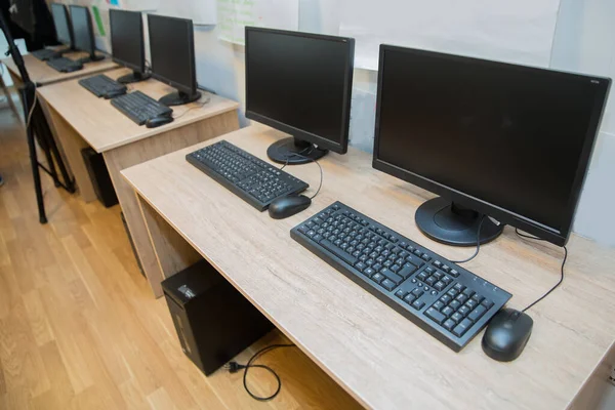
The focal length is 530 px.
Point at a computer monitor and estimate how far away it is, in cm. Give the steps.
Pixel: (486, 141)
Opposite edges: (377, 107), (584, 172)
Span in the image = √((584 − 377)² + (172 − 107)²) = 217 px
True span ≈ 41.0 cm
Distance from the camera = focal length × true span ÷ span in the image = 530 × 41.0 ÷ 217 = 100.1 cm
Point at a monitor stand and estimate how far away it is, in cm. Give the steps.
Pixel: (454, 223)
Opposite edges: (415, 213), (499, 234)
Span in the image = √((499 − 415)² + (234 − 213)²) = 87 px
True span ≈ 18.5 cm
Distance from the camera = focal length × true span ÷ span in the image = 530 × 18.5 ÷ 87 = 112.7 cm
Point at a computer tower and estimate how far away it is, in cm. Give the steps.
Pixel: (211, 317)
Opposite edges: (178, 273), (238, 353)
Span in the image = √((238 − 178)² + (353 − 273)²) = 100 px
True span ≈ 29.3 cm
Distance from the camera = focal length × true span ÷ span in the image = 530 × 29.3 ÷ 100 = 155.3 cm
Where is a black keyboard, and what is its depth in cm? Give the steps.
Pixel: (403, 274)
Opposite edges: (306, 220), (487, 321)
Span in the image = √((487 − 306)² + (321 − 220)²) = 207 px
True span ≈ 38.6 cm
Distance from the camera = focal length × true span ÷ span in the image = 530 × 38.6 ÷ 207 = 98.8 cm
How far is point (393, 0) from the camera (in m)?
1.270
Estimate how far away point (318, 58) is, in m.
1.291
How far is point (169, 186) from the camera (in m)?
1.392
